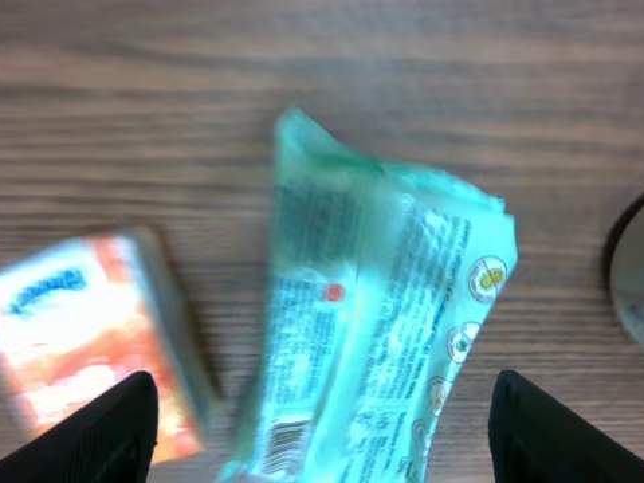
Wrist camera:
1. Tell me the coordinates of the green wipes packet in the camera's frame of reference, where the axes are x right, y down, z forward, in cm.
2.1, -0.1, 12.2
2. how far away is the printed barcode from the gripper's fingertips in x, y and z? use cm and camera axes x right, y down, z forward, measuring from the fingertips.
-0.9, 2.8, 4.4
